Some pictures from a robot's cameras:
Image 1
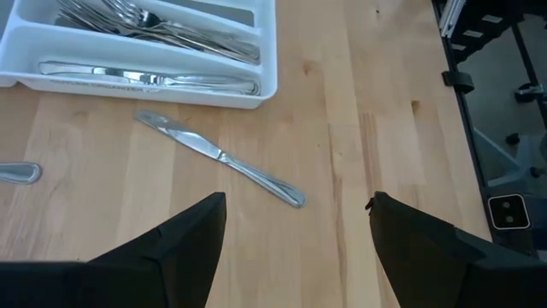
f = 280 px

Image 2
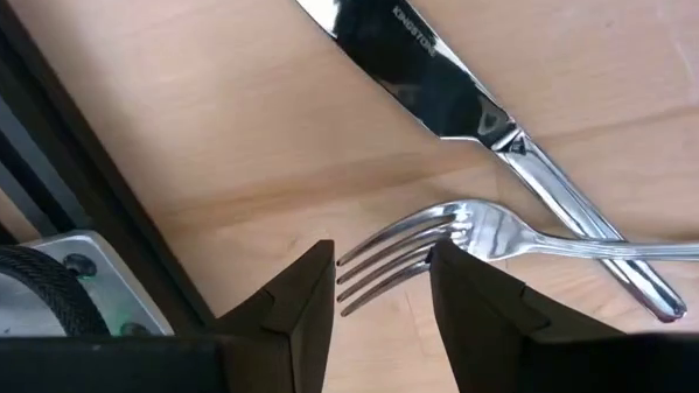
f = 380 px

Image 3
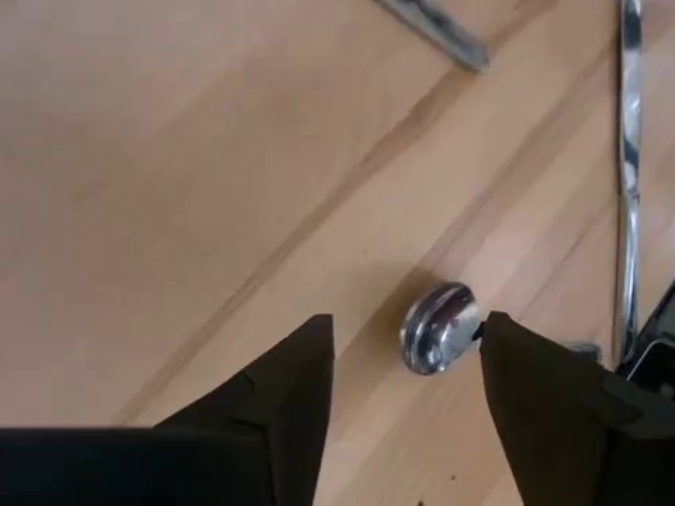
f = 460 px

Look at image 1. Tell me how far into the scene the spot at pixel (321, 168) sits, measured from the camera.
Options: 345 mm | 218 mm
345 mm
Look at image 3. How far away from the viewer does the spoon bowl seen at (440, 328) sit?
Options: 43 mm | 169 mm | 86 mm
169 mm
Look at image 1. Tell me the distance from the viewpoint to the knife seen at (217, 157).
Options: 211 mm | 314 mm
314 mm
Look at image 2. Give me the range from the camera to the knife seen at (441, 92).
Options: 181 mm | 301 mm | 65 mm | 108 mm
108 mm
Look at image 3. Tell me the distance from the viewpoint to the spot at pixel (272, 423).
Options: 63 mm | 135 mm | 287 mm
63 mm
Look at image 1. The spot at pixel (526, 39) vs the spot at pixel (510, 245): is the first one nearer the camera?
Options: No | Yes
No
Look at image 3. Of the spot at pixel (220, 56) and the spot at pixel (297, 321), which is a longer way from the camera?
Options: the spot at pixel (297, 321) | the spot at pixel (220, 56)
the spot at pixel (297, 321)
